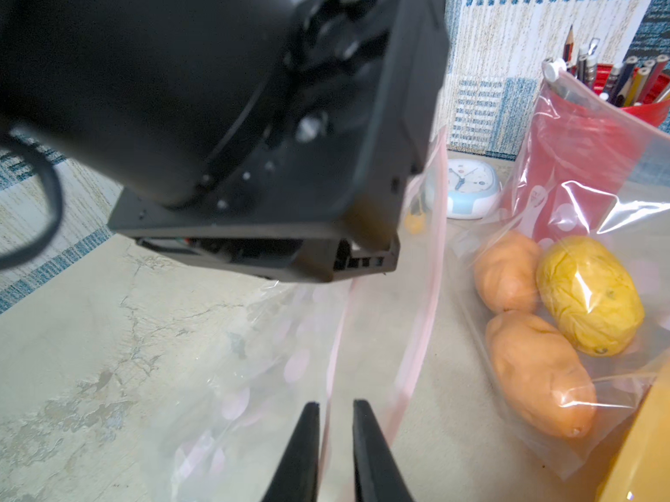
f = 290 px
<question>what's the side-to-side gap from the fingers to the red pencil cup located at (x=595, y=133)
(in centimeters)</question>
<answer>21.8 cm to the right, roughly.</answer>
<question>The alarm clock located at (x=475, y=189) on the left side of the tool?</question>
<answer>no</answer>
